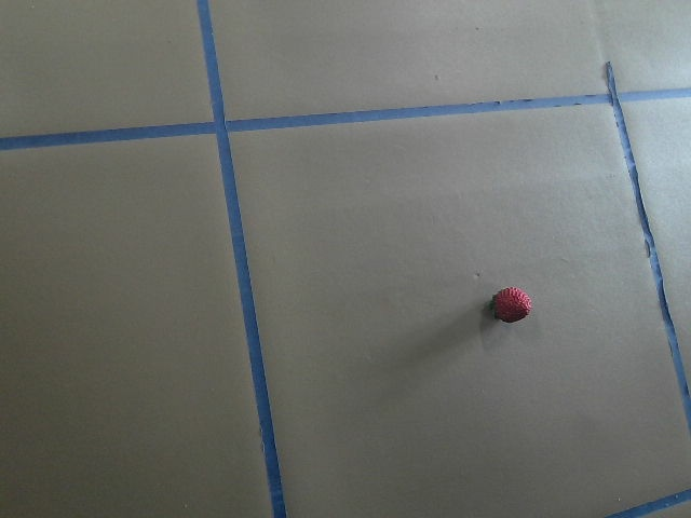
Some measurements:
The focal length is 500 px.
Are the camera and the spot at (38, 289) separated by more than 28 cm? (yes/no)
Answer: Yes.
Tell me how far into the scene the spot at (207, 479) sits, measured from the camera. Roughly is fine.
Answer: 38 cm.
How far into the scene is the spot at (271, 236), counting from the camera? Roughly is fine.
Answer: 42 cm.
The spot at (72, 141) or the spot at (472, 132), which one's closer?
Answer: The spot at (72, 141).
